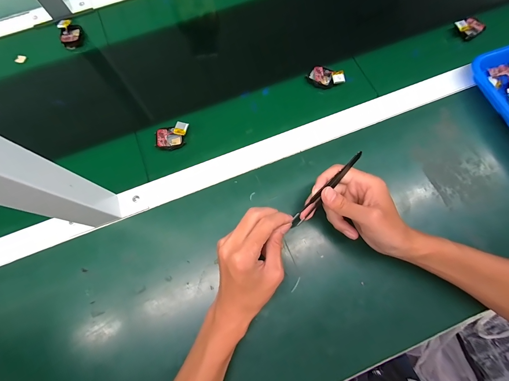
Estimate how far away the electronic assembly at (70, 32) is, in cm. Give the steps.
Edge pixels: (70, 19), (70, 50)
Real size across the view ≈ 5.7 cm
Size in the image = 50 − 19 = 31 px
Focal length ≈ 240 px
Depth = focal length × real size / size in the image = 240 × 5.7 / 31 = 44.1 cm
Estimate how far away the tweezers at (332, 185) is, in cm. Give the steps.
Edge pixels: (361, 151), (291, 225)
Real size across the view ≈ 12.4 cm
Size in the image = √((361 − 291)² + (225 − 151)²) = 102 px
Depth = focal length × real size / size in the image = 240 × 12.4 / 102 = 29.2 cm
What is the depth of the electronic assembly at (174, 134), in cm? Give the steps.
Edge pixels: (155, 134), (186, 134)
Real size across the view ≈ 4.9 cm
Size in the image = 186 − 155 = 31 px
Depth = focal length × real size / size in the image = 240 × 4.9 / 31 = 37.9 cm
